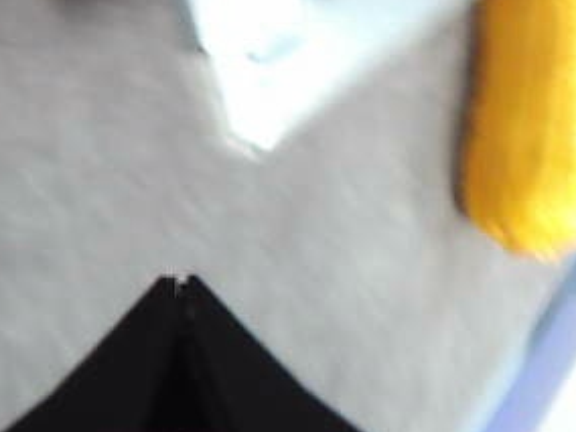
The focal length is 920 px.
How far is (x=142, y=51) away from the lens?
20.6 cm

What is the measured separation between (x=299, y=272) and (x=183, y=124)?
6.8 cm

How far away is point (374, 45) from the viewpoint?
0.648ft

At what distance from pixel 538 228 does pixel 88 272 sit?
179mm

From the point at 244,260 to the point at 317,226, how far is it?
0.034 metres

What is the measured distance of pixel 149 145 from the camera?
0.212m

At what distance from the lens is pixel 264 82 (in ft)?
0.554

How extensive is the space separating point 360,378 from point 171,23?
0.143 m

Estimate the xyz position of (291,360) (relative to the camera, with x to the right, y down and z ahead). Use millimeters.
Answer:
(0, 41, 272)

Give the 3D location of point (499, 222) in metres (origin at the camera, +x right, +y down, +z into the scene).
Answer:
(0.072, 0.001, 0.329)

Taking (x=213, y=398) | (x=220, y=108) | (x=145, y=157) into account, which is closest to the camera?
(x=213, y=398)

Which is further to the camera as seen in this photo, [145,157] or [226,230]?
[226,230]

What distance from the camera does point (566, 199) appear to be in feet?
1.065

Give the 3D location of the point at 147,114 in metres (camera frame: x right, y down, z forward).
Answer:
(-0.032, -0.023, 0.210)

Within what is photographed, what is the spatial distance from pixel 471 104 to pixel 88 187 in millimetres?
184

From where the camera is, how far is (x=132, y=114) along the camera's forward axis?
0.678 ft

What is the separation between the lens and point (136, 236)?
8.38 inches

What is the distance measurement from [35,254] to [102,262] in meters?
0.020

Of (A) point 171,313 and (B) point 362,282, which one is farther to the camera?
(B) point 362,282

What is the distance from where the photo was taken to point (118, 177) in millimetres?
206

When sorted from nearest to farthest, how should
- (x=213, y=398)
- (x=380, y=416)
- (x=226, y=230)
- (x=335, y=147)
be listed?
(x=213, y=398)
(x=226, y=230)
(x=335, y=147)
(x=380, y=416)

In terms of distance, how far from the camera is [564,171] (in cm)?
32.3

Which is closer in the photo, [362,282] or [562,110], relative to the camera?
[362,282]
